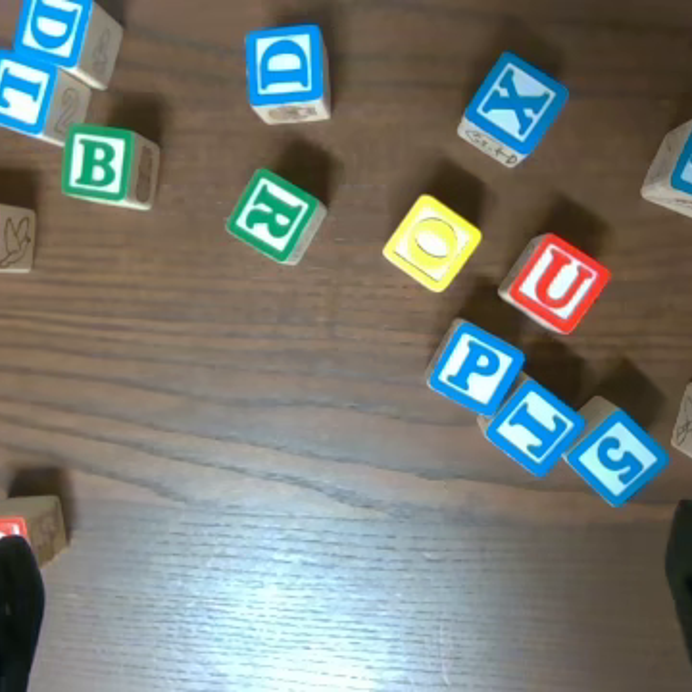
breadth of the yellow block @ [435, 241] (inches) = 1.2
breadth of the blue block @ [519, 98] (inches) = 1.2
the green cube @ [275, 220] camera depth (inches) = 10.1
d(the blue block @ [519, 98], the green cube @ [275, 220]) (inches) = 4.2
